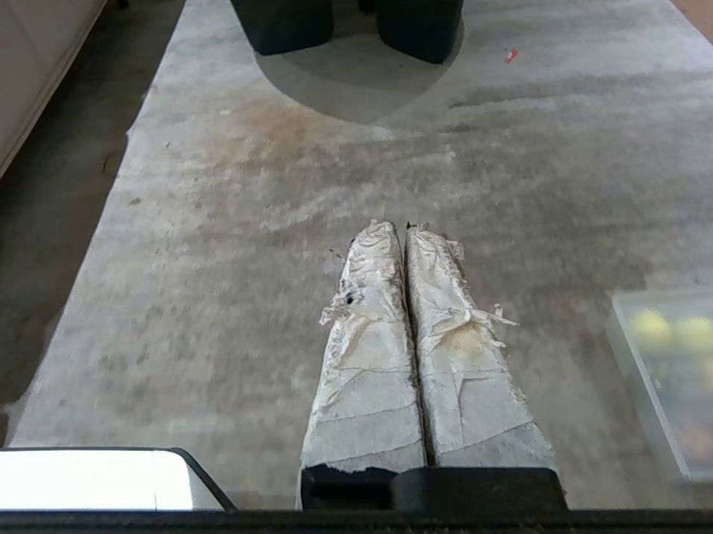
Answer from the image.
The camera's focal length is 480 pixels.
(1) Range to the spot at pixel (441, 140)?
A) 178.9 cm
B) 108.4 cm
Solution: B) 108.4 cm
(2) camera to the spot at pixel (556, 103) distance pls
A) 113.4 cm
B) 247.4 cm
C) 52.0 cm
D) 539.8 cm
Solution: A) 113.4 cm
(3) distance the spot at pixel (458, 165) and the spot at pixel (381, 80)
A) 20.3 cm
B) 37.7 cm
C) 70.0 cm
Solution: B) 37.7 cm
